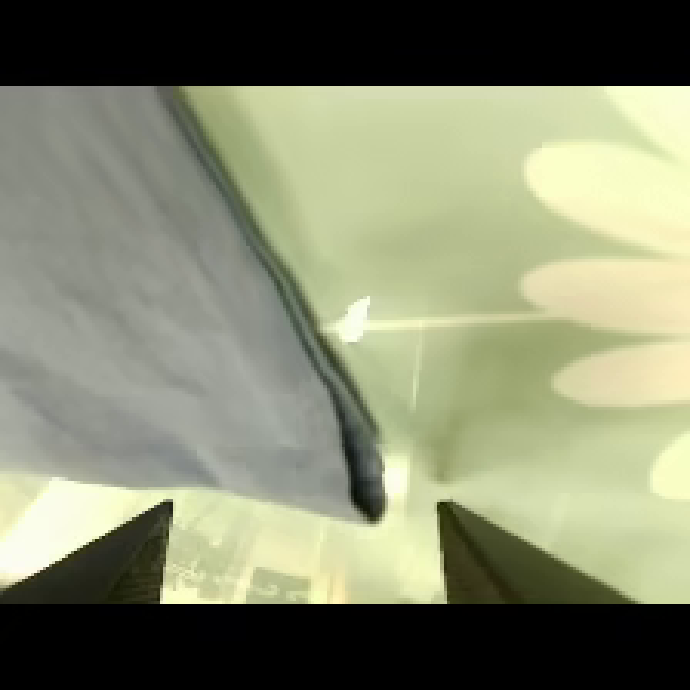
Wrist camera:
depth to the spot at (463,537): 172 mm
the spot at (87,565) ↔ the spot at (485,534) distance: 91 mm
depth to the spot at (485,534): 169 mm
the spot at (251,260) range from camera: 163 mm
